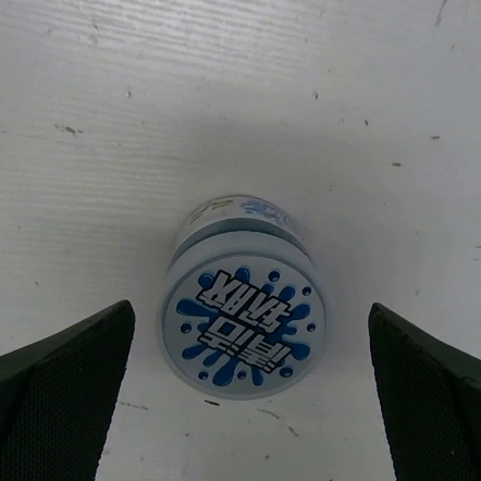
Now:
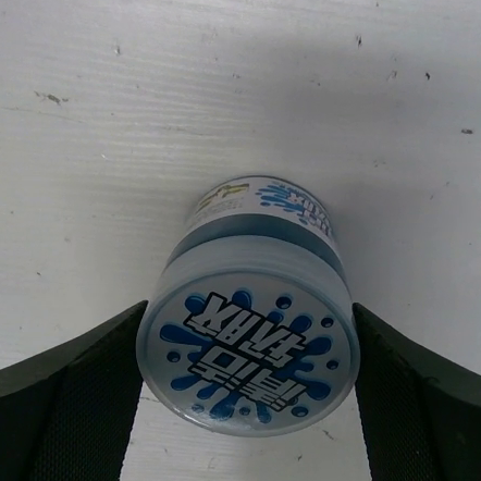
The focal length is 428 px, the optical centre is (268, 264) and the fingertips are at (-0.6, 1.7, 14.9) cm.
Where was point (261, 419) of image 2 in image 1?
[255, 382]
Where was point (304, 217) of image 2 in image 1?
[279, 222]
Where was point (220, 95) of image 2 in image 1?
[209, 132]
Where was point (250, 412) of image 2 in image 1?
[246, 376]
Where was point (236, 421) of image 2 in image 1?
[234, 385]
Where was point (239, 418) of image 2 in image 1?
[237, 382]
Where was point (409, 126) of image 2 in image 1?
[354, 160]
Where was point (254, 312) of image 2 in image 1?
[251, 286]
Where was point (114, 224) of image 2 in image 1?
[113, 237]
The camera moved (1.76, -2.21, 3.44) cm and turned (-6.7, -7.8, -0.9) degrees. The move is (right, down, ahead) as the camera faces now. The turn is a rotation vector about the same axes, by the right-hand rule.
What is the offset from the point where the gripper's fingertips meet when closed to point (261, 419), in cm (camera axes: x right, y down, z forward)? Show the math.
Same point in image 1: (255, 382)
Lens distortion: small
With the camera's turn undone = (255, 382) rotated by (6.7, 7.8, 0.9) degrees = (312, 330)
Disparity in y = 330 - 419 = -89 px
Pixels from centre = 330 - 264 = 66 px
Depth = (focal length * move down - pixels from centre * move ahead) / disparity = (428 * (-2.21) - 66 * 3.44) / (-89) = (-945.88 - 227.04) / (-89) = -1172.92 / (-89) = 13.2 cm
Right of the camera = (x - centre x) * depth / focal length = (261 - 268) * 13.2 / 428 = -0.2 cm
Down from the camera = (y - centre y) * depth / focal length = (419 - 264) * 13.2 / 428 = 4.8 cm
Offset = (right, down, depth) - fingertips = (-0.2, 4.8, 13.2) - (-0.6, 1.7, 14.9) = (0.4, 3.1, -1.7) cm
Between the fingers? maybe
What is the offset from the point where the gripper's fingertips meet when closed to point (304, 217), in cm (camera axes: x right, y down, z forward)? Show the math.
Same point in image 1: (279, 222)
Lens distortion: small
With the camera's turn undone = (279, 222) rotated by (6.7, 7.8, 0.9) degrees = (340, 170)
Disparity in y = 170 - 217 = -47 px
Pixels from centre = 170 - 264 = -94 px
Depth = (focal length * move down - pixels from centre * move ahead) / disparity = (428 * (-2.21) - (-94) * 3.44) / (-47) = (-945.88 - (-323.36)) / (-47) = -622.52 / (-47) = 13.2 cm
Right of the camera = (x - centre x) * depth / focal length = (304 - 268) * 13.2 / 428 = 1.1 cm
Down from the camera = (y - centre y) * depth / focal length = (217 - 264) * 13.2 / 428 = -1.4 cm
Offset = (right, down, depth) - fingertips = (1.1, -1.4, 13.2) - (-0.6, 1.7, 14.9) = (1.7, -3.1, -1.7) cm
Between the fingers? no
